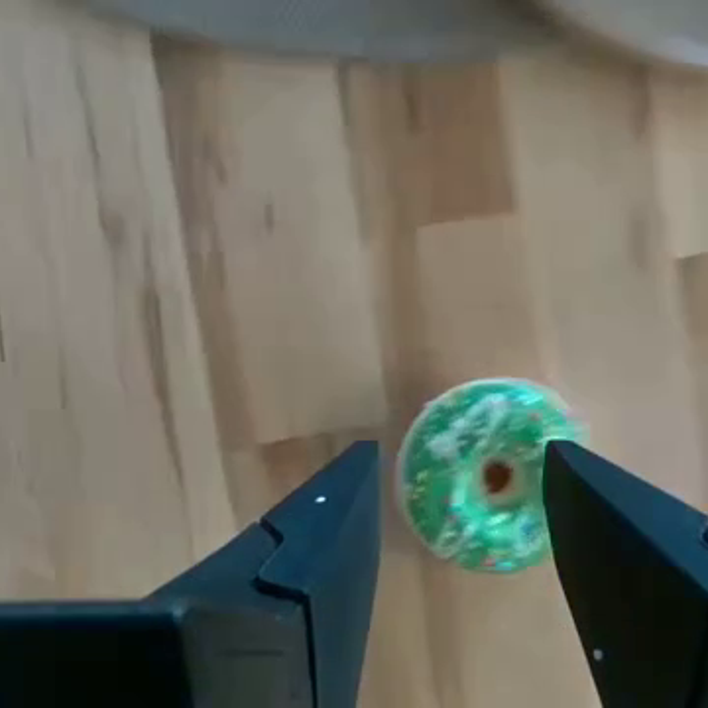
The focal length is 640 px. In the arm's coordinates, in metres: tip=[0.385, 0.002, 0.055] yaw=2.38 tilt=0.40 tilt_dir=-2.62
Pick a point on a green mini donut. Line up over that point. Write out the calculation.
Green mini donut: pixel (482, 431)
Spot straight below the gripper: (430, 438)
Gap right in the image ≈ 0.012 m
Gap up in the image ≈ 0.002 m
Image right, in the arm's axes = (cos(yaw), sin(yaw)) = (cos(2.38), sin(2.38)) = (-0.724, 0.690)
Image up, in the arm's axes = (-sin(yaw), cos(yaw)) = (-0.690, -0.724)
Move = gap right · image right + gap up · image up = 0.012 · (-0.724, 0.690) + 0.002 · (-0.690, -0.724) = (-0.010, 0.007) m
New position = tip + move = (0.385, 0.002) + (-0.010, 0.007) = (0.375, 0.009) m
Distance to move = √((-0.010)² + 0.007²) = 0.012 m
Lined up to begin with (within 0.02 m)? 0.012 < 0.02, so yes
